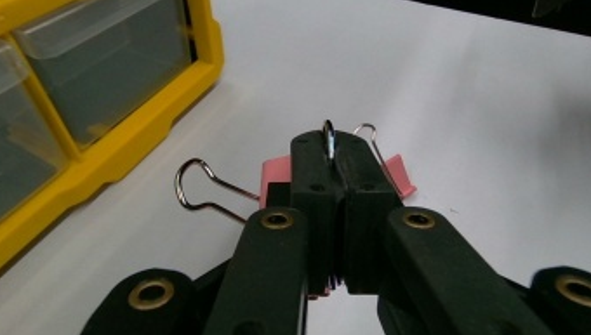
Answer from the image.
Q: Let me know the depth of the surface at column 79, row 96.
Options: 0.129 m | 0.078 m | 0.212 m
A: 0.212 m
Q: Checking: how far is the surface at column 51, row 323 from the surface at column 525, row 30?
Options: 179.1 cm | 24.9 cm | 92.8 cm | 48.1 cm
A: 48.1 cm
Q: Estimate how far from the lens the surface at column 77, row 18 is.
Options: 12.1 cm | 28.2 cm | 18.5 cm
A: 18.5 cm
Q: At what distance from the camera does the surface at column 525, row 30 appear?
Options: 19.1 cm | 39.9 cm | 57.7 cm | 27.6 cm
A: 39.9 cm
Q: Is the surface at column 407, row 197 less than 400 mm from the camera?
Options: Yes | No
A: Yes
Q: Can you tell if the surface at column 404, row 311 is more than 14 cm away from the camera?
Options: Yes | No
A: No
